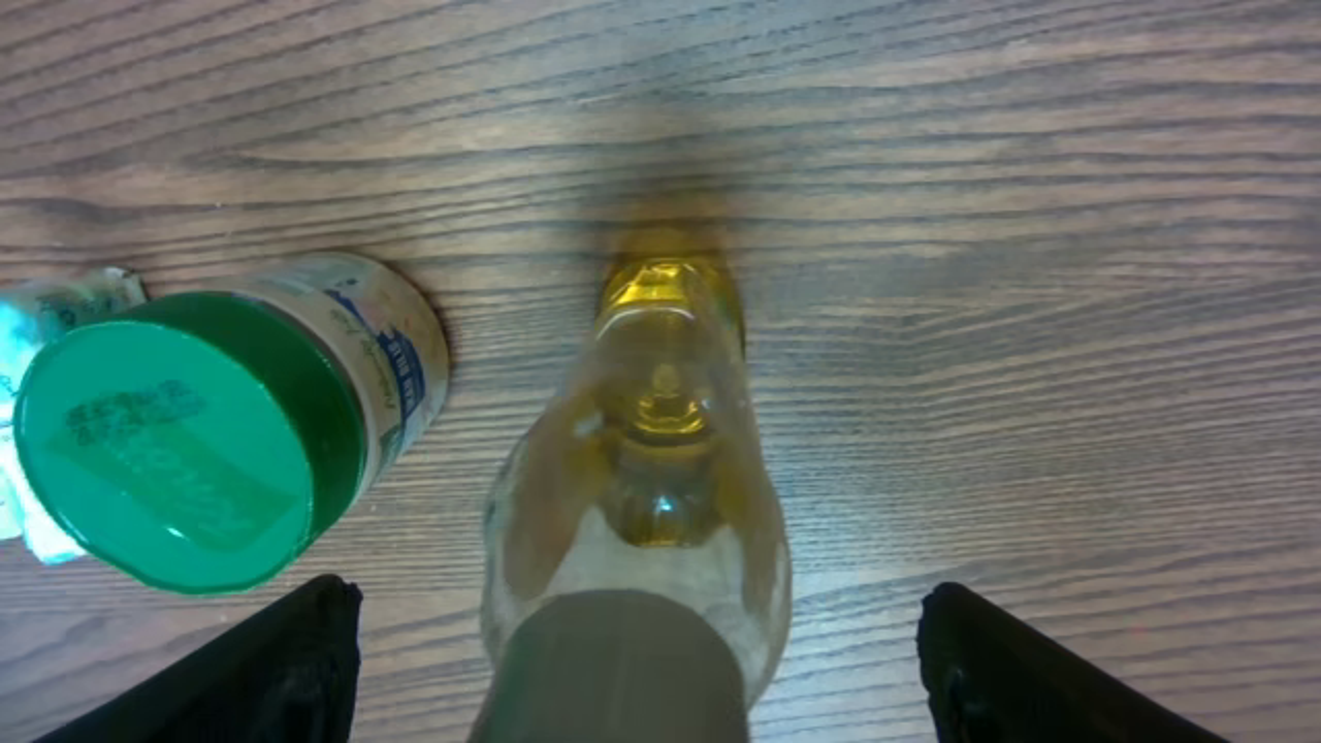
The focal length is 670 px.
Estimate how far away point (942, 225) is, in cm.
19.5
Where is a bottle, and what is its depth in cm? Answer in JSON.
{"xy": [634, 601], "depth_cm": 7.3}
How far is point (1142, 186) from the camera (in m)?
0.187
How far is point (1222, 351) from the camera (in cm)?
20.1
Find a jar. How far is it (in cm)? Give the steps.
Position in the image: (221, 411)
Edges: (192, 292), (293, 559)
Size in pixels = √((293 - 192)² + (559 - 292)²) = 285 px
True size ≈ 6.3 cm
Distance = focal length · true size / size in pixels = 670 · 6.3 / 285 = 14.8 cm
